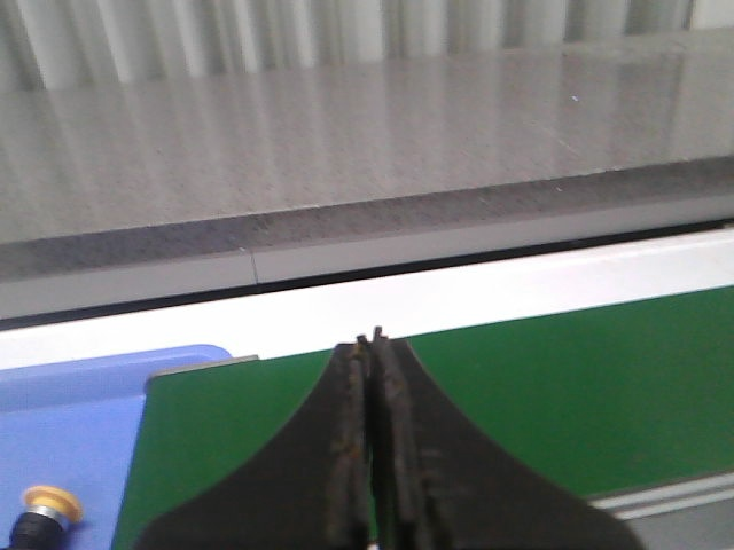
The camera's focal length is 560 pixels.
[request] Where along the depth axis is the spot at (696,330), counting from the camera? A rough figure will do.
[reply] about 379 mm
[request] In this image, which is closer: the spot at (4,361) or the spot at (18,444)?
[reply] the spot at (18,444)
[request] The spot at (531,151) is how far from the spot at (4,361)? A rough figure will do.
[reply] about 558 mm
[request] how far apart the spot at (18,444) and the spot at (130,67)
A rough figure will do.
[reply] about 707 mm
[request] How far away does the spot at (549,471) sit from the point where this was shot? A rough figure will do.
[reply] about 307 mm
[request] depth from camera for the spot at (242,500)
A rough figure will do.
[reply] about 63 mm
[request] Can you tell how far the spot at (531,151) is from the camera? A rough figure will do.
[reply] about 623 mm
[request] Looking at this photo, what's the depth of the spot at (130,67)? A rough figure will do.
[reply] about 946 mm
